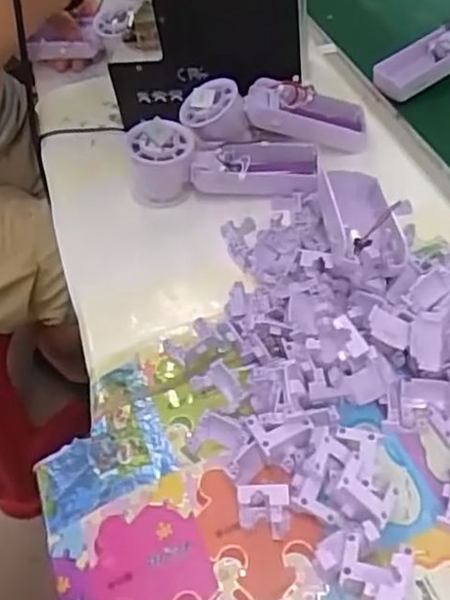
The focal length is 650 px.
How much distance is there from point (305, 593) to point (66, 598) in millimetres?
136

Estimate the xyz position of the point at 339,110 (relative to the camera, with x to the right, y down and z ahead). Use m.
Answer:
(0.105, -0.174, 0.585)

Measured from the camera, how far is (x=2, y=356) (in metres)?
1.02

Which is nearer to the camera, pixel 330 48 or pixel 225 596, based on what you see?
pixel 225 596

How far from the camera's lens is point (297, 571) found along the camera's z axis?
14.50 inches

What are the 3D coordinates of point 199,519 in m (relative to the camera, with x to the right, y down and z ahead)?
(-0.015, 0.127, 0.393)

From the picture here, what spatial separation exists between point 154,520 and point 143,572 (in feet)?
0.09

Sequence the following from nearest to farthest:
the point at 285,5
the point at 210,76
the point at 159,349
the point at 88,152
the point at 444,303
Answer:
the point at 444,303 → the point at 159,349 → the point at 285,5 → the point at 210,76 → the point at 88,152

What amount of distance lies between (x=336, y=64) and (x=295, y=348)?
41.6 cm

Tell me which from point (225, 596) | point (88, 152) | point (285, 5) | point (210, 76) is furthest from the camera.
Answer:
point (88, 152)

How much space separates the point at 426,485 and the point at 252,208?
27.1cm

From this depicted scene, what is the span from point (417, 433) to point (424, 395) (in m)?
0.02

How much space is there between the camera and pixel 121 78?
0.62 meters

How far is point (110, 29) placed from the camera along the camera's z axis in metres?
0.73

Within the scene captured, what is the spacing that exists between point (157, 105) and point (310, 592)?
0.46 meters

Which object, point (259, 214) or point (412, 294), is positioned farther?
point (259, 214)

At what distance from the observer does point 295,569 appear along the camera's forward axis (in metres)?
0.37

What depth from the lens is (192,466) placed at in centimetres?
41.3

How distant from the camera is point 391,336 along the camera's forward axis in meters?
0.42

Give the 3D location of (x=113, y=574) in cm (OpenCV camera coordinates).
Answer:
(-6.3, 15.5, 38.5)

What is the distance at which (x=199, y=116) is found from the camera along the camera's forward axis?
0.57 meters

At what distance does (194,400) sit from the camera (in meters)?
0.45

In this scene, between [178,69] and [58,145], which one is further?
[58,145]
